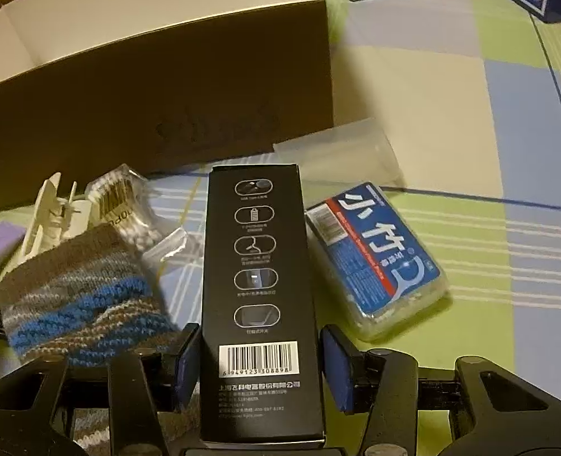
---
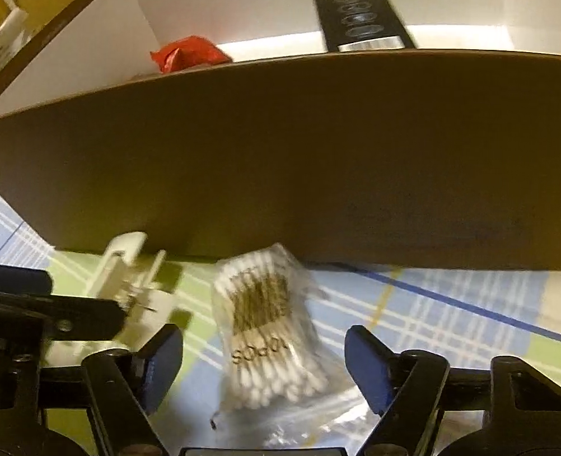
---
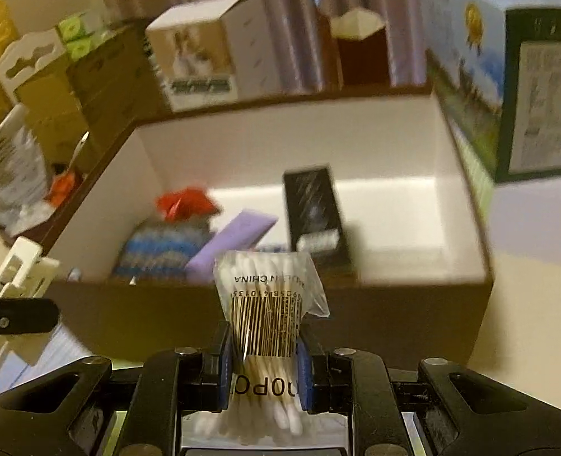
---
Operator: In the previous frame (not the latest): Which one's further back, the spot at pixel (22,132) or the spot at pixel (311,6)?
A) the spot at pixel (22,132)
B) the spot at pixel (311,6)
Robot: B
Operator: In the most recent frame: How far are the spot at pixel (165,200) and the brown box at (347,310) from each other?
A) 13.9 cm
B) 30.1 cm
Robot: B
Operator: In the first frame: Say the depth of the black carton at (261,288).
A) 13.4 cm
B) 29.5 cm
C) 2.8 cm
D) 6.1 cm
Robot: A
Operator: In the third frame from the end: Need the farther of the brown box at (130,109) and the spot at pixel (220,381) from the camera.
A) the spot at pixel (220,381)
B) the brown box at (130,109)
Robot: B
